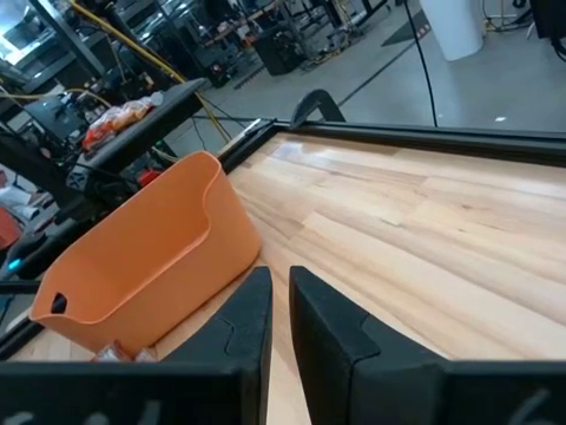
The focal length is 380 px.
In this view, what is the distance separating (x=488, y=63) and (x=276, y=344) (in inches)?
98.29

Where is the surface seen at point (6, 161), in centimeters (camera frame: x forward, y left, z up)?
(55.3, 43.0, 8.0)

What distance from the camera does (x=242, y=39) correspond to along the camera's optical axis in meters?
4.889

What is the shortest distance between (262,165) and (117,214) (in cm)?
27.9

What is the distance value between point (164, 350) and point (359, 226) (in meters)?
0.257

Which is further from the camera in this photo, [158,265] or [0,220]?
[0,220]

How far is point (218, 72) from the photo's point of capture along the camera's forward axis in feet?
16.464

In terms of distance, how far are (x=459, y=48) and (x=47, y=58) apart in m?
4.076

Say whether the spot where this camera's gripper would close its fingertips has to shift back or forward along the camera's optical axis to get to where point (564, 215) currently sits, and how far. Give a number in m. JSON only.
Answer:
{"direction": "forward", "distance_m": 0.187}

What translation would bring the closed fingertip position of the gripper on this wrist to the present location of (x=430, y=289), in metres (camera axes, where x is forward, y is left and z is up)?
(0.197, -0.113, -0.041)

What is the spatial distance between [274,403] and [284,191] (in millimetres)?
329

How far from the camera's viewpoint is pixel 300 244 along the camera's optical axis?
0.446 m

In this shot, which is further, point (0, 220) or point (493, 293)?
point (0, 220)

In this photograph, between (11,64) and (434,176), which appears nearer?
(434,176)

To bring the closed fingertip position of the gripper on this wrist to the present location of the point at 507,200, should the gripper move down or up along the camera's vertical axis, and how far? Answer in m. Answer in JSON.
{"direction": "up", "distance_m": 0.029}

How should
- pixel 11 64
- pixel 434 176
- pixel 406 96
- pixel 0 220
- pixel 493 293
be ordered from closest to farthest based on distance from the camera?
pixel 493 293, pixel 434 176, pixel 406 96, pixel 0 220, pixel 11 64

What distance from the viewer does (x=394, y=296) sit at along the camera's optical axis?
31.9 cm

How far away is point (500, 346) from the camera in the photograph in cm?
24.7

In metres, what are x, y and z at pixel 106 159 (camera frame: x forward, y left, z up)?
(0.918, 0.441, 0.131)

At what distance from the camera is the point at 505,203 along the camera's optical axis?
1.095 ft

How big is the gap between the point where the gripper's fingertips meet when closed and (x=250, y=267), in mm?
358

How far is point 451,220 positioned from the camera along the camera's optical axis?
1.155 ft

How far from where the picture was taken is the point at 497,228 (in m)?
0.319

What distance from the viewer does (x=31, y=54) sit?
3924mm

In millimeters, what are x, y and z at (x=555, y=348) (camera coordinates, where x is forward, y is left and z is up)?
(231, -155, -78)

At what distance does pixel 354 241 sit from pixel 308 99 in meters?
0.382

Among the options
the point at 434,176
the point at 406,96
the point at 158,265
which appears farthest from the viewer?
the point at 406,96
